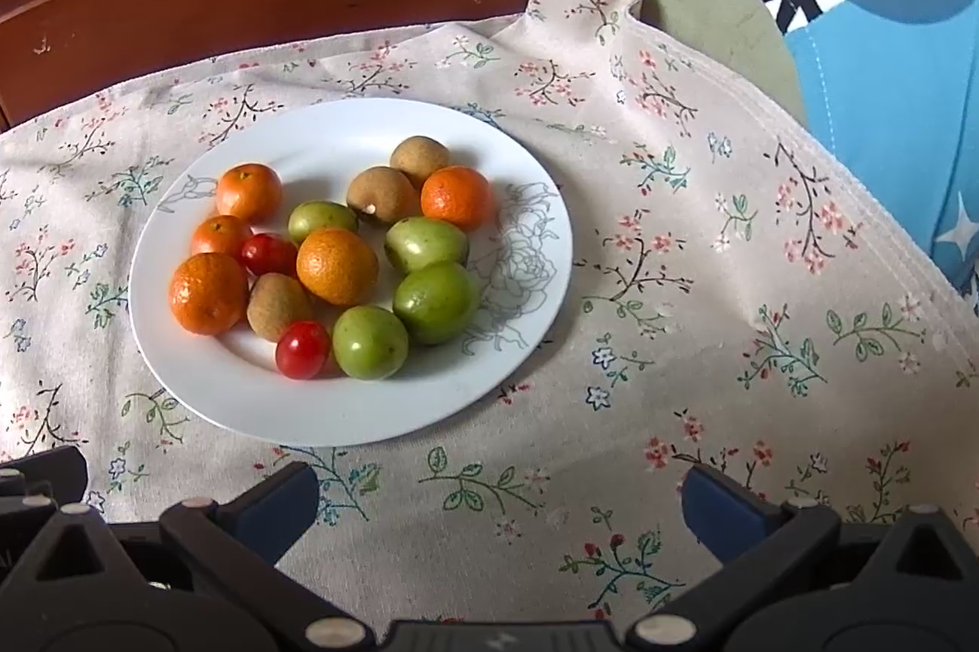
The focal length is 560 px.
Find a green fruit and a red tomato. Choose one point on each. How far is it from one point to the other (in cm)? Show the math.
Green fruit: at (371, 348), depth ≈ 18.8 cm
Red tomato: at (304, 348), depth ≈ 19.2 cm
Difference in the image plane ≈ 2.6 cm
Depth difference = 19.2 - 18.8 = 0.4 cm
Total distance = √(difference in the image plane² + depth difference²) = √(2.6² + 0.4²) = 2.6 cm
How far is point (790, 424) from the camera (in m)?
0.213
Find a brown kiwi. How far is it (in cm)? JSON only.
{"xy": [279, 300], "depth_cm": 20.1}
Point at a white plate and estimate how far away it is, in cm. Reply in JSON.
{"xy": [316, 147], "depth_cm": 27.9}
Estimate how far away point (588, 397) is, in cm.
20.9
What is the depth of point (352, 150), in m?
0.281
